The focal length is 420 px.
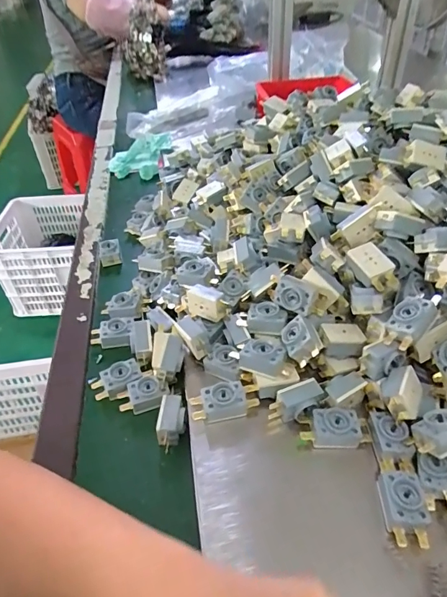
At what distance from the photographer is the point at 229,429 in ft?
1.172

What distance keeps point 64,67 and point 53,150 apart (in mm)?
591

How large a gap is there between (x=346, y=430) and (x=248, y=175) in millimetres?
367

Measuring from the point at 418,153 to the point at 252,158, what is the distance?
23.5cm

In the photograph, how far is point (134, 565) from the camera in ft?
0.793

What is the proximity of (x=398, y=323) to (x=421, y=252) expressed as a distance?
77 millimetres

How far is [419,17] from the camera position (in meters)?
1.684

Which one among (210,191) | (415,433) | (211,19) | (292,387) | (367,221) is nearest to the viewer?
(415,433)

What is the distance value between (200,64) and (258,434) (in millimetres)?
1347

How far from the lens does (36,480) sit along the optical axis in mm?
283

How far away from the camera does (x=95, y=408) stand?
407 mm

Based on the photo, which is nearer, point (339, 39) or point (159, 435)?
point (159, 435)

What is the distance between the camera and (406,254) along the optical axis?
39.3 cm

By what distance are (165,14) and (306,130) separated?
133.8 cm

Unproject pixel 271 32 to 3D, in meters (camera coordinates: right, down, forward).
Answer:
(0.104, -0.575, 0.899)

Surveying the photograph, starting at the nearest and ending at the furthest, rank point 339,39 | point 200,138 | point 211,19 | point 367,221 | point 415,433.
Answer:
point 415,433 < point 367,221 < point 200,138 < point 339,39 < point 211,19

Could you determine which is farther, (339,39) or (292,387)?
(339,39)

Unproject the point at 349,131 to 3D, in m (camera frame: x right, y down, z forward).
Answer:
(0.154, -0.205, 0.511)

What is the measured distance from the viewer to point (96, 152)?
33.99 inches

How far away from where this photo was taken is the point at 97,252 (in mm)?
590

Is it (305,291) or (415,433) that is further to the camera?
(305,291)

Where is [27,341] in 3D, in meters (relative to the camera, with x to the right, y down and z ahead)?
(-0.824, 0.181, 1.743)

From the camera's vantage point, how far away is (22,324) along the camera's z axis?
173.4 centimetres
